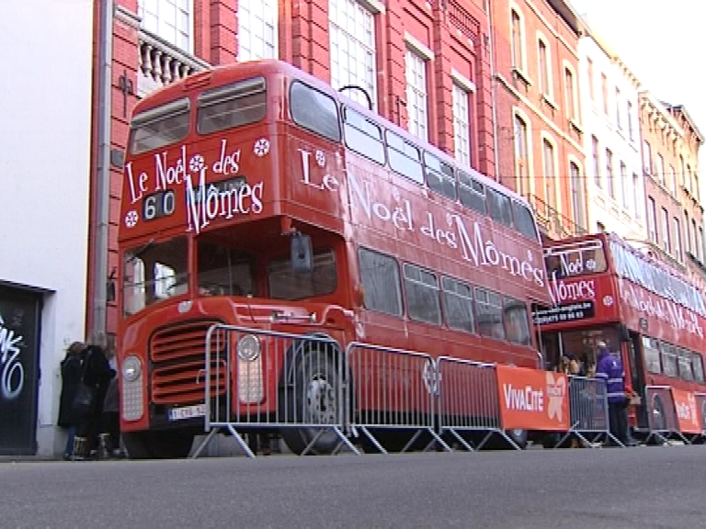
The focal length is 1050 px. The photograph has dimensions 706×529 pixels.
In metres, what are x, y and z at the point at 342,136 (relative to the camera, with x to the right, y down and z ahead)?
(-0.13, -1.59, 12.98)

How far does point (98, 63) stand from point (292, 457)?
849 cm

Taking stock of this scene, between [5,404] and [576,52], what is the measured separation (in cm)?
3078

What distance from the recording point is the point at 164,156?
12548 millimetres

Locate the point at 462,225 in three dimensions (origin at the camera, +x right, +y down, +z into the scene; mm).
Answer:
(1683, -599, 16063)

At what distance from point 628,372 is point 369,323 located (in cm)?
1048

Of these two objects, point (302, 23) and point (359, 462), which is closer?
point (359, 462)

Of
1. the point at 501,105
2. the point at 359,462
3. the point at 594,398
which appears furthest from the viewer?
the point at 501,105

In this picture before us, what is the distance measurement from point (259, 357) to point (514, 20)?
26068 mm

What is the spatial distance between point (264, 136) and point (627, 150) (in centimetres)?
3567

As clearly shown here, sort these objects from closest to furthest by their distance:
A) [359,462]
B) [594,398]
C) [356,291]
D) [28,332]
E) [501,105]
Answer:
[359,462], [356,291], [28,332], [594,398], [501,105]

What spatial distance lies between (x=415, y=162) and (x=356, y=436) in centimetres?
518

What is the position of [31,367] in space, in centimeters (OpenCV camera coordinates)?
(-444, 143, 1437)

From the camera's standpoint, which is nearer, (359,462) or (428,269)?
(359,462)

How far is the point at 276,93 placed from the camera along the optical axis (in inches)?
471

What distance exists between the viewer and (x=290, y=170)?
11.7 metres

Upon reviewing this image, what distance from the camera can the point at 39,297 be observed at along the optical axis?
14.6 m

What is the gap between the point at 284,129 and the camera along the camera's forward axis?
11.8m

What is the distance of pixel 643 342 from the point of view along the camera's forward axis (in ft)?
73.7

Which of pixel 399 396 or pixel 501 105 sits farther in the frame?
pixel 501 105

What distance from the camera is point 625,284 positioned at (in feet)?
72.3

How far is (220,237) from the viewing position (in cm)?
1202

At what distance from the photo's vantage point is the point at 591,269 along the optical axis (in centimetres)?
2189
